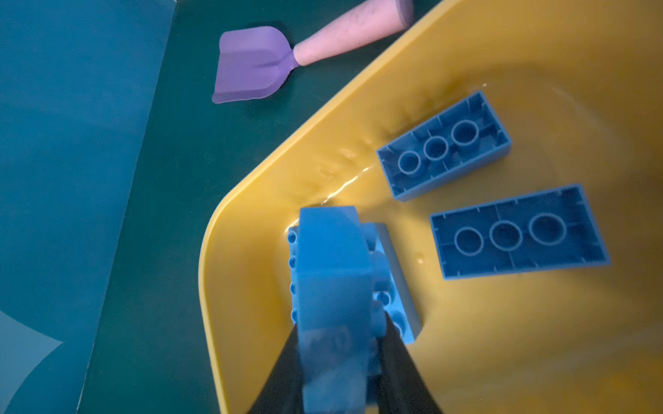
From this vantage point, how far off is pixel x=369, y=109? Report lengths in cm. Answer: Approximately 13.5 cm.
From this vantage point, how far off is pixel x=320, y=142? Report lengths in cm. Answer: Approximately 14.6 cm.
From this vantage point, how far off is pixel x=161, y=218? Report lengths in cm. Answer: Approximately 33.5 cm.
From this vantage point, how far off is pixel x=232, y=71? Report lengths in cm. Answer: Approximately 23.8 cm.
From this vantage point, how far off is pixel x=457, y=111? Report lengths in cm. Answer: Approximately 13.0 cm.
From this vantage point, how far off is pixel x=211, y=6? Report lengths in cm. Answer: Approximately 31.2 cm.
